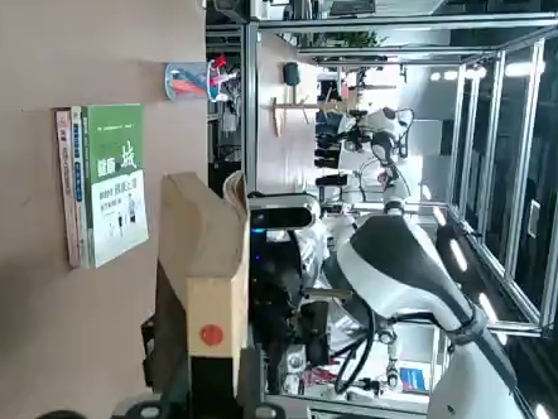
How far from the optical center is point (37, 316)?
639mm

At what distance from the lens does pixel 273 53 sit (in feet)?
7.34

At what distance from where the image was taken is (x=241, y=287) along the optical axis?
13.2 centimetres

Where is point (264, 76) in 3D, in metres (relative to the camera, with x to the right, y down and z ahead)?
(-0.064, -0.555, 2.051)

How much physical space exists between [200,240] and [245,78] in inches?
71.23

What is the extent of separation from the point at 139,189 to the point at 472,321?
56.6 cm

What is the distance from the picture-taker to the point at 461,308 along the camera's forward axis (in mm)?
483

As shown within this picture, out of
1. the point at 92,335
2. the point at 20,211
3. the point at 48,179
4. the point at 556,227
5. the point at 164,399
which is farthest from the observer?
the point at 556,227

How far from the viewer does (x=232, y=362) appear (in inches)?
4.47

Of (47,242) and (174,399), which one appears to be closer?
(174,399)

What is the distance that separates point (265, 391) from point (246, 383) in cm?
1.3

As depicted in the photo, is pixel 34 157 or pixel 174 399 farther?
pixel 34 157

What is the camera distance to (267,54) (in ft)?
6.84

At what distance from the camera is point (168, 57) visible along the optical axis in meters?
1.05

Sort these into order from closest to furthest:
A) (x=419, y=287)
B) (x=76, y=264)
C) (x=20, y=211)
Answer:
(x=419, y=287)
(x=20, y=211)
(x=76, y=264)

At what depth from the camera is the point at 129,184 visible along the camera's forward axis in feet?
2.60

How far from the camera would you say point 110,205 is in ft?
2.43

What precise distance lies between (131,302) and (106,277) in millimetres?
122

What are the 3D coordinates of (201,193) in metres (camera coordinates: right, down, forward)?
(-0.026, -0.005, 0.162)

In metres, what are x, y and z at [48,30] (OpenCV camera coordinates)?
(-0.309, -0.240, 0.638)

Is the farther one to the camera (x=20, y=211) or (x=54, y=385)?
(x=54, y=385)

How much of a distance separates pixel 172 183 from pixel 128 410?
0.08m

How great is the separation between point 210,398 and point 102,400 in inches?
32.28
